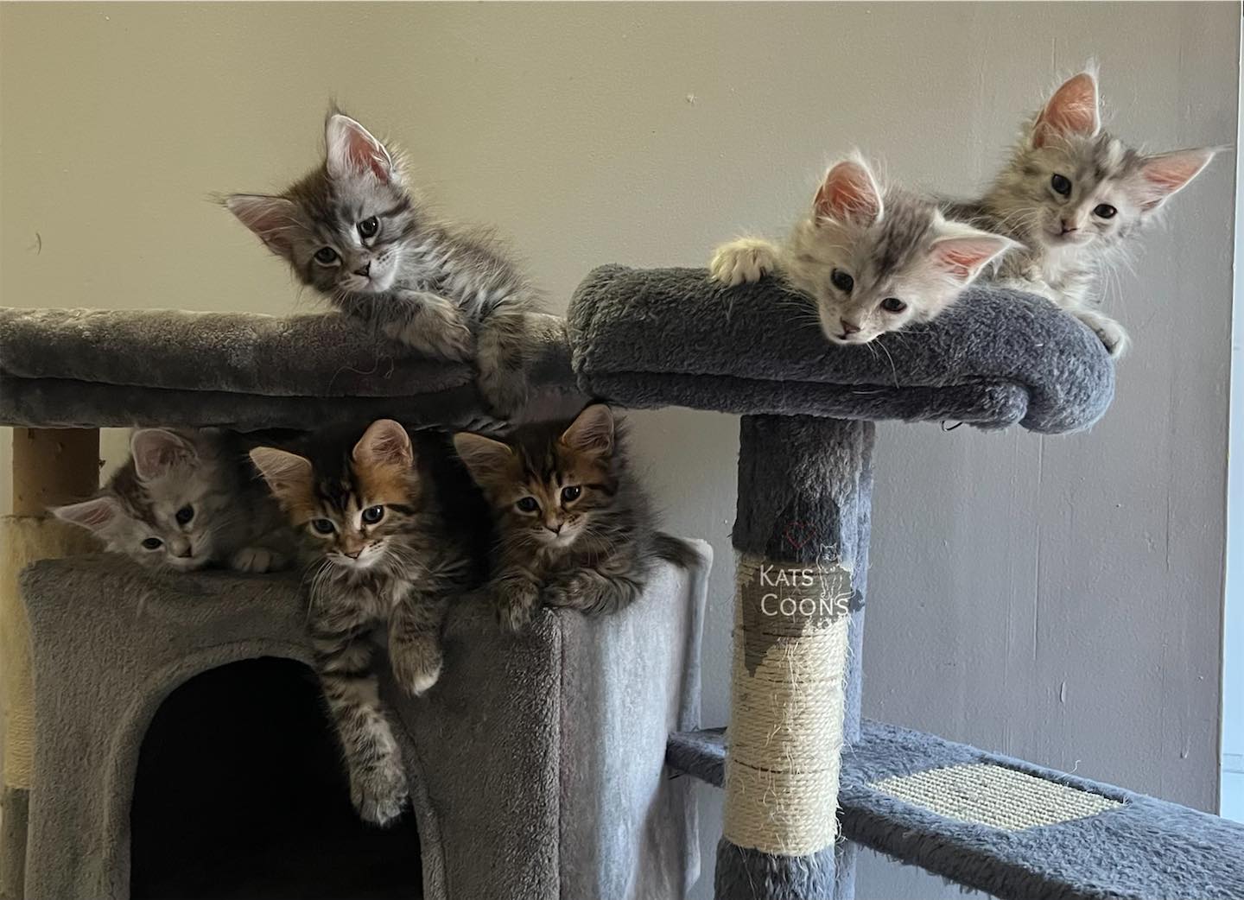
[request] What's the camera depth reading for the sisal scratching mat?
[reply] 80.2 cm
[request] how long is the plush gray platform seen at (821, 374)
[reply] 30.6 cm
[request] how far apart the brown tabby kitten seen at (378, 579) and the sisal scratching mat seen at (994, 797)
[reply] 43.5 cm
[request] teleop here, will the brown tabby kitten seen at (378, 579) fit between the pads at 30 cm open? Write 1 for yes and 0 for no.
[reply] 1
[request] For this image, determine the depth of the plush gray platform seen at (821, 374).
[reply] 68.1 cm
